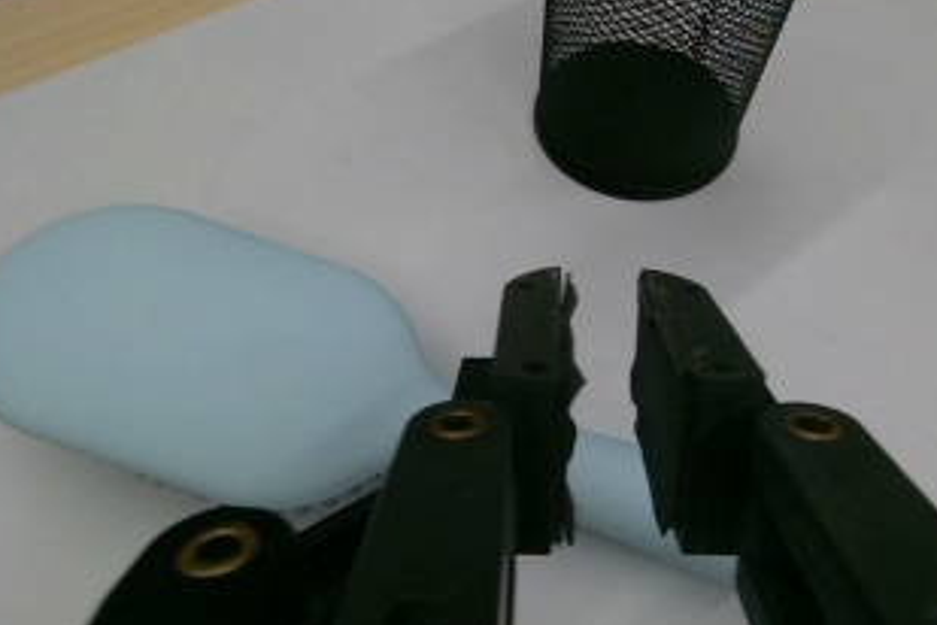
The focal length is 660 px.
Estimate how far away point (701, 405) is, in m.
0.080
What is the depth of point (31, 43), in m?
0.305
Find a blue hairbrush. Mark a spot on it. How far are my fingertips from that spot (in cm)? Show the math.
Where the fingertips would meet: pixel (616, 339), depth ≈ 11.2 cm
Blue hairbrush: pixel (174, 359), depth ≈ 16.5 cm
Ahead = object depth − fingertip depth = 16.5 − 11.2 = 5.3 cm
Right of the fingertips ≈ -10.6 cm
Down from the fingertips ≈ 0.6 cm
Total distance = √(ahead² + right² + down²) = √(5.3² + (-10.6)² + 0.6²) = 11.9 cm
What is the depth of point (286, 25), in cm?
28.9
